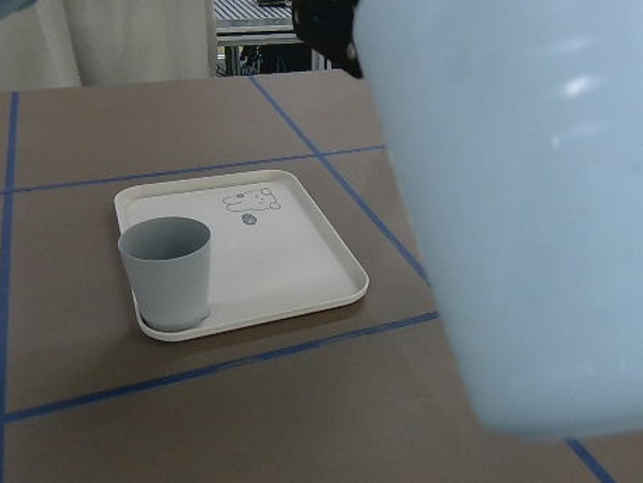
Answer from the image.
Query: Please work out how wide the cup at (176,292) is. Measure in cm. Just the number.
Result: 6.6
